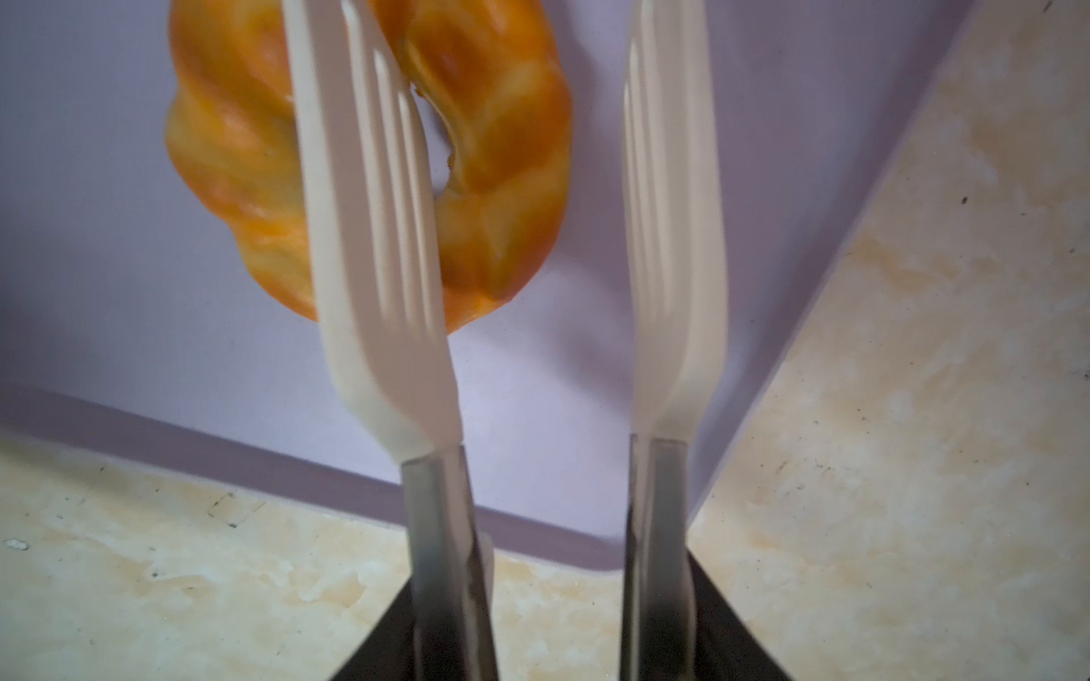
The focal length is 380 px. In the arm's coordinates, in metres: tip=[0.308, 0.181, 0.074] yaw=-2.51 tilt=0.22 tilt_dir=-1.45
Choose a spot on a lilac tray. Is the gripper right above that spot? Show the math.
Lilac tray: at (160, 367)
Going straight down, the gripper lands at: (531, 424)
Gap right in the picture ≈ -0.129 m
Gap up in the picture ≈ 0.026 m
Picture right, in the arm's axes = (cos(yaw), sin(yaw)) = (cos(-2.51), sin(-2.51)) = (-0.807, -0.590)
Picture up, in the arm's axes = (-sin(yaw), cos(yaw)) = (0.590, -0.807)
Move = gap right · picture right + gap up · picture up = -0.129 · (-0.807, -0.590) + 0.026 · (0.590, -0.807) = (0.119, 0.055) m
New position = tip + move = (0.308, 0.181) + (0.119, 0.055) = (0.427, 0.236) m
Length of the move = √(0.119² + 0.055²) = 0.131 m
Lined up (within 0.02 m)? 0.131 ≥ 0.02, so no
